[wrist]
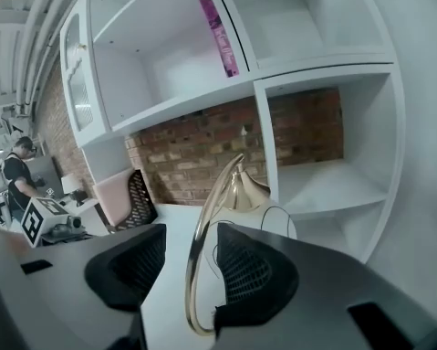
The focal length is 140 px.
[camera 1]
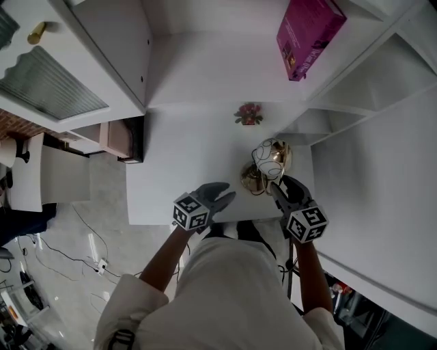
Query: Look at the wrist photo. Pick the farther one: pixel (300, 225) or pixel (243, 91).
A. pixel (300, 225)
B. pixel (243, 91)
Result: A. pixel (300, 225)
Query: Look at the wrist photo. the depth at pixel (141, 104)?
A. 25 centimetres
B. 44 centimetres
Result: B. 44 centimetres
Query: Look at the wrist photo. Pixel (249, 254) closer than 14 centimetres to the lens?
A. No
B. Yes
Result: B. Yes
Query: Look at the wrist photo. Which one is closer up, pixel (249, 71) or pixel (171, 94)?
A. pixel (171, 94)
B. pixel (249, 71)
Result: B. pixel (249, 71)
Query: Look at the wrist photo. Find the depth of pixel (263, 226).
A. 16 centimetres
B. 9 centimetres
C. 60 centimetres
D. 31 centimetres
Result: A. 16 centimetres
